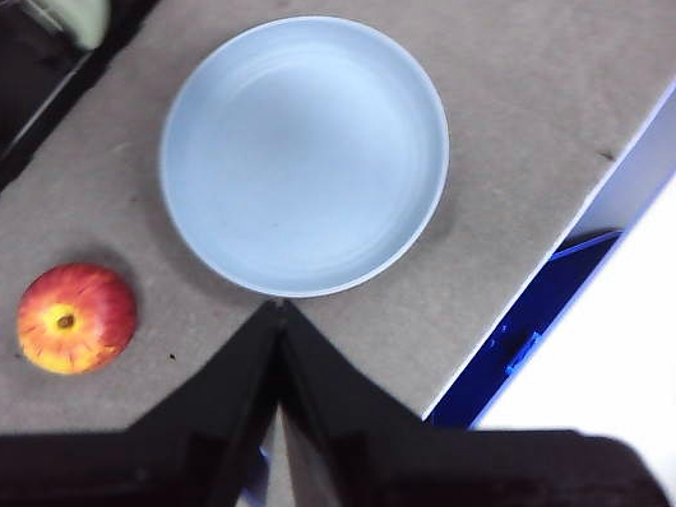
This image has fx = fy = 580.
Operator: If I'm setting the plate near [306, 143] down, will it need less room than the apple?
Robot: no
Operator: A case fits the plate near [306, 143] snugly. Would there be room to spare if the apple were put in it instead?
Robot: yes
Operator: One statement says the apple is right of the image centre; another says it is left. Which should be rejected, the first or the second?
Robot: the first
